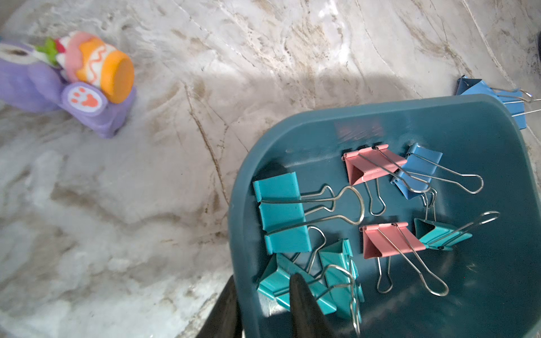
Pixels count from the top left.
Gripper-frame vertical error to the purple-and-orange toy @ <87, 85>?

0.083 m up

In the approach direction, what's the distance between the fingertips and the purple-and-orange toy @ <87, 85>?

0.034 m

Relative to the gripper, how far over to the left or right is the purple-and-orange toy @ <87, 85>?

0.084 m to the left

